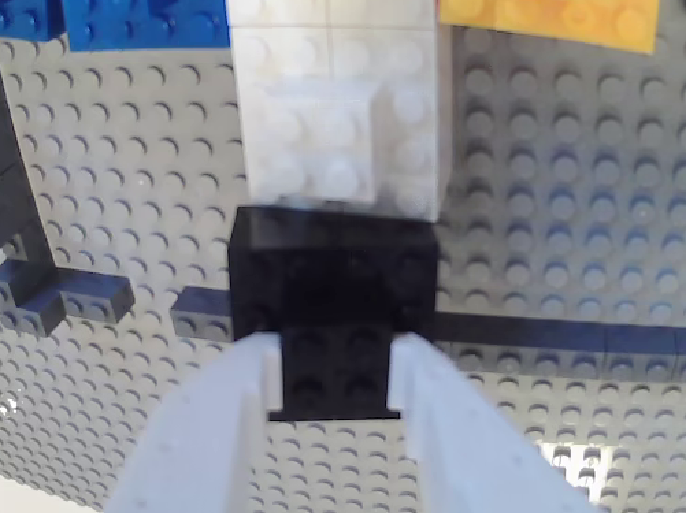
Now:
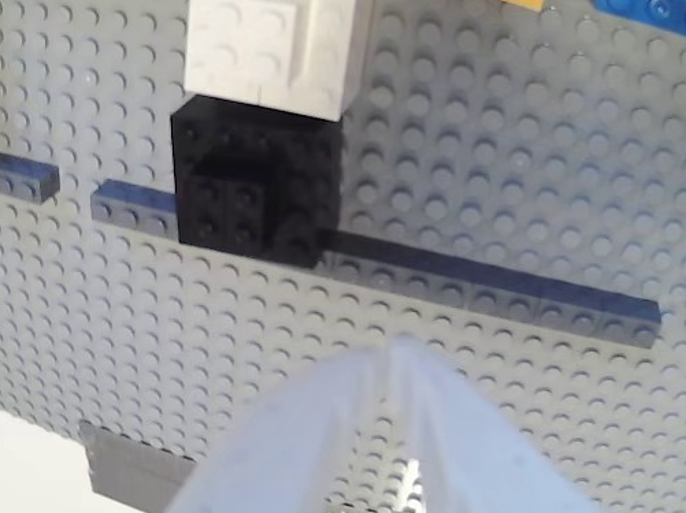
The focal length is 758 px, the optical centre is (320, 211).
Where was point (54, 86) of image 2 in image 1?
[105, 194]
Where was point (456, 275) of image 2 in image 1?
[587, 347]
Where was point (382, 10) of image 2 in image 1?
[465, 65]
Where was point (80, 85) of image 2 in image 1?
[133, 189]
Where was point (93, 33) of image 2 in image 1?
[136, 131]
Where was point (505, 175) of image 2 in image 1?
[628, 229]
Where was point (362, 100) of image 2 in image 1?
[458, 171]
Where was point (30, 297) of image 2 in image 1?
[126, 410]
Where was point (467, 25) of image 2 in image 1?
[565, 68]
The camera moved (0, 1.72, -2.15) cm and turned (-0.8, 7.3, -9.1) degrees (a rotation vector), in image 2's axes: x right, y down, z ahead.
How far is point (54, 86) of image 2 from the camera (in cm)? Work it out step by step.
Same point in image 1: (105, 194)
Lens distortion: too large to triangulate
Estimated depth ≈ 18.5 cm
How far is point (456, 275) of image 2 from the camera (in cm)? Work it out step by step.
Same point in image 1: (587, 347)
Lens distortion: too large to triangulate
Estimated depth ≈ 16.6 cm
